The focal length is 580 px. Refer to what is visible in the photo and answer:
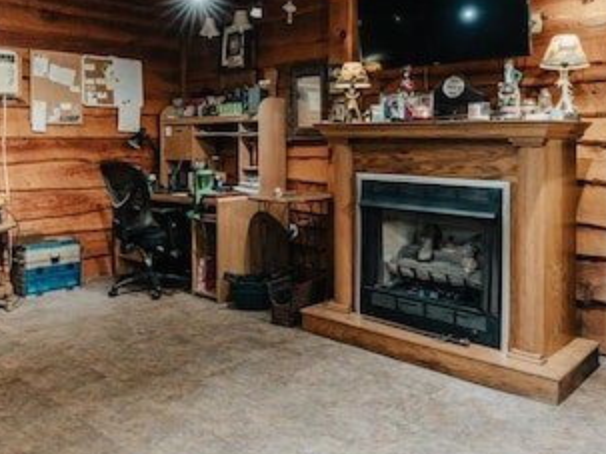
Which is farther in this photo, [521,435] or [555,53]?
[555,53]

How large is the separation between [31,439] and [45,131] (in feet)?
9.89

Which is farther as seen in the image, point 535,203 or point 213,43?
point 213,43

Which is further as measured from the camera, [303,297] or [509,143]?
[303,297]

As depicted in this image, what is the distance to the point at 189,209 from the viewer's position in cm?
497

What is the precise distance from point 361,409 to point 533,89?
2159mm

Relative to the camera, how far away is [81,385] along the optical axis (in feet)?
9.91

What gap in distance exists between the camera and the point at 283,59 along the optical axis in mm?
4859

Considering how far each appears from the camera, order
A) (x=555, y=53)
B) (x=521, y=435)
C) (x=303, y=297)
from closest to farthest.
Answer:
(x=521, y=435) < (x=555, y=53) < (x=303, y=297)

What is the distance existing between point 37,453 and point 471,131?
8.20ft

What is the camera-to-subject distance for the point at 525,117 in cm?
311

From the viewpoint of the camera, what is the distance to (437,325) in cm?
340

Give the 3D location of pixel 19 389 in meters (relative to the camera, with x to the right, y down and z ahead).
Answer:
(-1.43, 0.80, 2.97)

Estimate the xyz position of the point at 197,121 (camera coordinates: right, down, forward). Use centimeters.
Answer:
(-94, -95, 502)

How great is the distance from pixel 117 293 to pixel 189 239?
0.77 metres

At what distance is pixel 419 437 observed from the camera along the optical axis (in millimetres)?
2582

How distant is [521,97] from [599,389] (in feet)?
5.45

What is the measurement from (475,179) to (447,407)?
1.17 meters

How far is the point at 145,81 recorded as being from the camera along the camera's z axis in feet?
17.9

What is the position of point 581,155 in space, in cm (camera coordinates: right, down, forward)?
(161, -43, 341)

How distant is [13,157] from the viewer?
181 inches

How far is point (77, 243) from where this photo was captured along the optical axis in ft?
15.9

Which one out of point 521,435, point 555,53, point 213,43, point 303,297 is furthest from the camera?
point 213,43
